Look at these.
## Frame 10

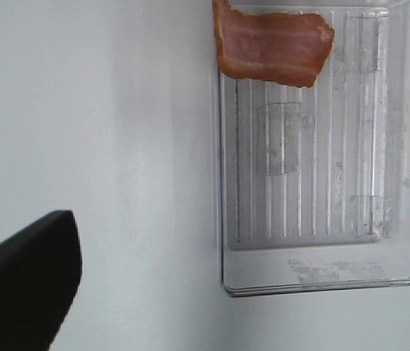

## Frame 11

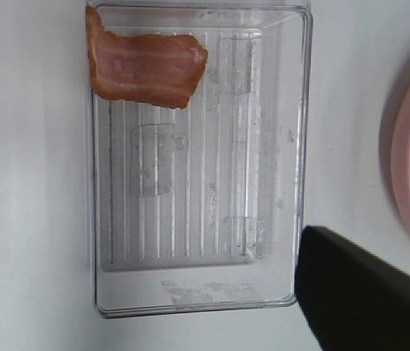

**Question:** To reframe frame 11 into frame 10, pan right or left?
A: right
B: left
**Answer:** B

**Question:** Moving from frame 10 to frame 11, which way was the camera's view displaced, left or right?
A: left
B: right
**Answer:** B

